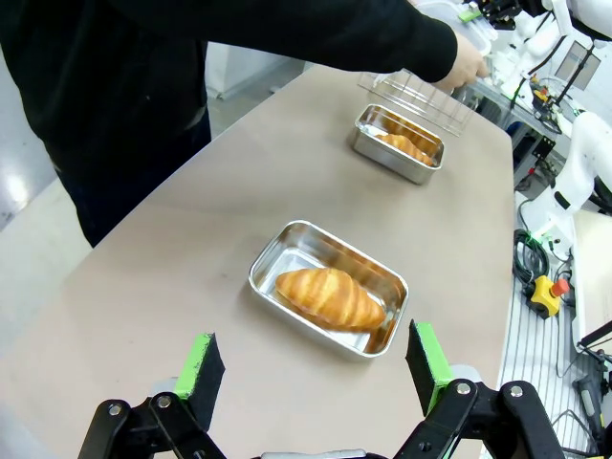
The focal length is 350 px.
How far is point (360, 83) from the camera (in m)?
0.858
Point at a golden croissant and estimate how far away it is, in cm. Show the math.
Location: (326, 294)
Edge pixels: (300, 270), (363, 330)
Size in the image = sqrt((363 - 300)^2 + (330 - 270)^2) = 87 px
Real size ≈ 11.3 cm
Distance from the camera = focal length * real size / size in the image = 350 * 11.3 / 87 = 45.5 cm
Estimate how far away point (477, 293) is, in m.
0.537
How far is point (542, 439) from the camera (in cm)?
6.9
